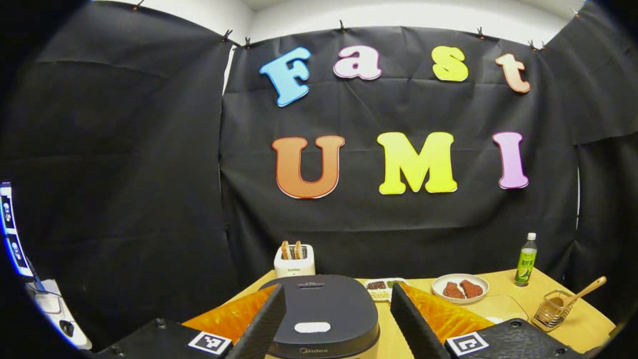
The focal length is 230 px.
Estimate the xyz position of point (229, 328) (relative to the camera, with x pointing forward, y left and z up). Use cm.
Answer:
(8.1, 4.6, -7.9)

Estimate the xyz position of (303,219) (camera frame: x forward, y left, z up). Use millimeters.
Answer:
(962, 70, -196)

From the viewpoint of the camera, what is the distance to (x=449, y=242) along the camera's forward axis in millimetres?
853

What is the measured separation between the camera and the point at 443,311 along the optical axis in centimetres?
8.8

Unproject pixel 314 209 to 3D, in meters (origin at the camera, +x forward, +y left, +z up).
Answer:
(0.963, 0.020, -0.146)

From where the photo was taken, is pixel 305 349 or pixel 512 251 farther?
pixel 512 251

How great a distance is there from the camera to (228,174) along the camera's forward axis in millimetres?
1017

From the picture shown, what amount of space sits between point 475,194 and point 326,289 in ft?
2.71

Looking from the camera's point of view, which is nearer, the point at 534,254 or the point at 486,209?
the point at 534,254

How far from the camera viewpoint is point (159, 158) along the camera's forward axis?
77.0cm

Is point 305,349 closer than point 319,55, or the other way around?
point 305,349

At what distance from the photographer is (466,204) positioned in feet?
2.77

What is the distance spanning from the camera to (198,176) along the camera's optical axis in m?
0.92

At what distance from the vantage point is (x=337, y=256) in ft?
3.06

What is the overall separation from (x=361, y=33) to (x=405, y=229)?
1.17m

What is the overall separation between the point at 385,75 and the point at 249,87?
687mm

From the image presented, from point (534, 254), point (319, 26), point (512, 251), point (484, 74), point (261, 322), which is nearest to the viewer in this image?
point (261, 322)

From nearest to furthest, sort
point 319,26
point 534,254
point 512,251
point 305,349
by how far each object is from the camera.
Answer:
point 305,349
point 534,254
point 512,251
point 319,26

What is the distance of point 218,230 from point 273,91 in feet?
2.63

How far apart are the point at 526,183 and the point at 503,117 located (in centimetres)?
38.3

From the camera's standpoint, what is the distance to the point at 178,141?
0.84 meters

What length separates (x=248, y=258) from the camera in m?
1.00

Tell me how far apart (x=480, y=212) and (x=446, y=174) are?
0.26 metres
